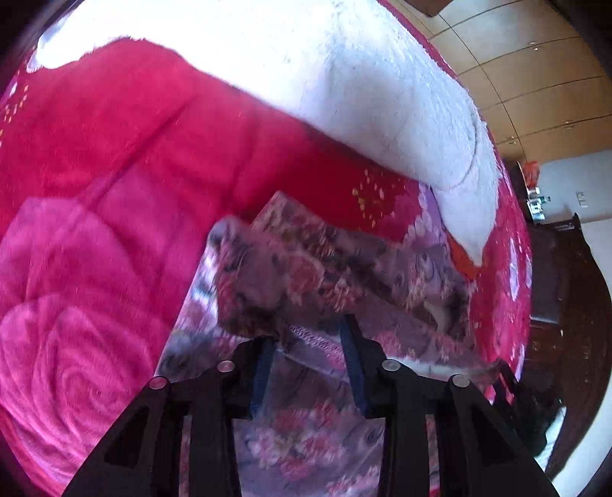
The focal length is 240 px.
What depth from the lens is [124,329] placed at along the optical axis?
0.259ft

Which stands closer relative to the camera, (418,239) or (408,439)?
(408,439)

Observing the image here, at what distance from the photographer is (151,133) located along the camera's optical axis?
0.310ft

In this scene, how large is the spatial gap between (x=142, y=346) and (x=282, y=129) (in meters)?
0.14

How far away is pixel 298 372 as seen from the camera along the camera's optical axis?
108 millimetres

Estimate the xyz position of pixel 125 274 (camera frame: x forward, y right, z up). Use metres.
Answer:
(0.084, -0.082, -0.008)

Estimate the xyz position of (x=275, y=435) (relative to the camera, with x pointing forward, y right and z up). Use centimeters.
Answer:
(9.6, -1.7, -9.1)

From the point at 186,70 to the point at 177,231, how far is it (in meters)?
0.11

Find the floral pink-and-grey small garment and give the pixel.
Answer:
[325, 268]

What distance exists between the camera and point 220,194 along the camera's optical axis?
110 millimetres

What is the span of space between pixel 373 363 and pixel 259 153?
0.382 ft

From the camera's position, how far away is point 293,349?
0.10 metres

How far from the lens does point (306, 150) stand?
136 millimetres

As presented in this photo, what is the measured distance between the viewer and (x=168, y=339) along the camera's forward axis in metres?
0.09

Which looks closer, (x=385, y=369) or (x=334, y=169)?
(x=385, y=369)

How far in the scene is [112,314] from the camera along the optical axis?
3.04 inches

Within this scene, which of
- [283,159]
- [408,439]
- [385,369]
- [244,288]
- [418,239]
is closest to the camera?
[408,439]

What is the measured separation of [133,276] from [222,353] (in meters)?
0.05
